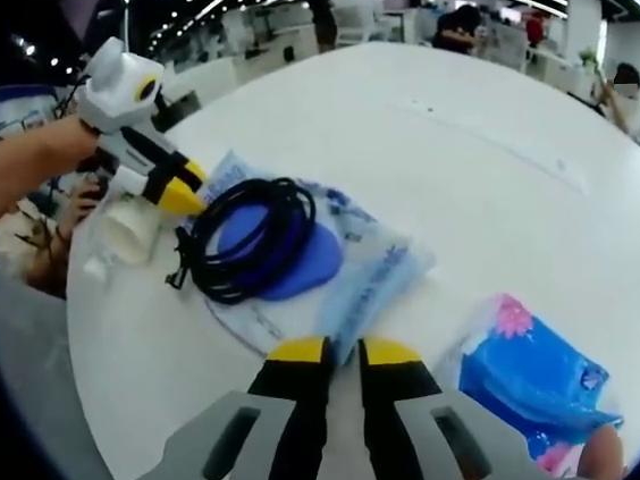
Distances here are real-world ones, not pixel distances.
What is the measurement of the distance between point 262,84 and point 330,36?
300.2cm

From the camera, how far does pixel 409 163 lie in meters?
0.212

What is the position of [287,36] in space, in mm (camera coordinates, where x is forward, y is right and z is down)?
(3353, -730, -3838)

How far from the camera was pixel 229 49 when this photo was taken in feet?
11.321

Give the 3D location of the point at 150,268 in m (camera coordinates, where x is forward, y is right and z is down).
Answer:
(0.200, -0.173, 0.030)

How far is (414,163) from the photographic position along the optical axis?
0.211 metres

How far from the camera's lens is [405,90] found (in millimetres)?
333

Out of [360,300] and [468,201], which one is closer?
[360,300]

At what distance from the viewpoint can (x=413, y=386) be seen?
0.211 feet

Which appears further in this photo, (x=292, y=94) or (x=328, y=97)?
(x=292, y=94)

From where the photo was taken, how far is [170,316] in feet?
0.538

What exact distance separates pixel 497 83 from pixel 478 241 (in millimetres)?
493

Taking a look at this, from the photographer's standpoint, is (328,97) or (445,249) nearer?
(445,249)

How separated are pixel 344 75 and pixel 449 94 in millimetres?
231

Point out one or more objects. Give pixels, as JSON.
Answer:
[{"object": "blue floral packet", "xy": [536, 378]}]

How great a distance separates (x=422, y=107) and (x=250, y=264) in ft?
1.015

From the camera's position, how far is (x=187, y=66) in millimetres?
3265

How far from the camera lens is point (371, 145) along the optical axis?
241 millimetres
